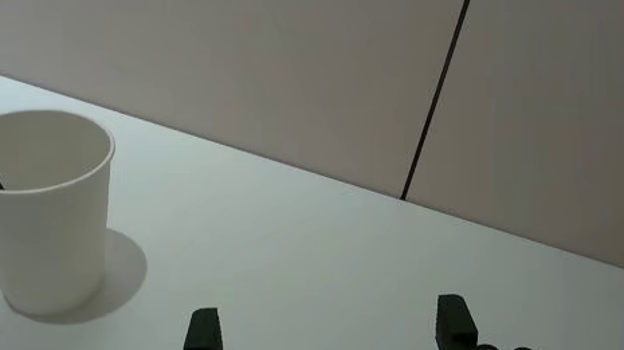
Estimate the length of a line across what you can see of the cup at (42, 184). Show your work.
Real size ≈ 12.9 cm
Edge pixels: (9, 113), (94, 291)
Apparent size = √((94 - 9)² + (291 - 113)²) = 197 px
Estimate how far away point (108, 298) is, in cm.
36.6
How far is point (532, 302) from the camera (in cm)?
43.5
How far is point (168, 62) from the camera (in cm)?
51.1
